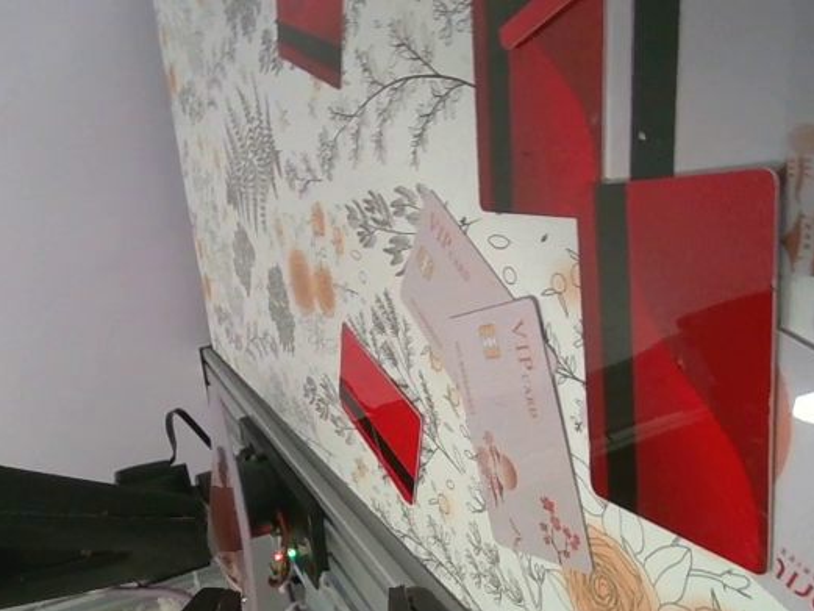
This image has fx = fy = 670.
how long is the thing, the red card near (678,343)
8.5 cm.

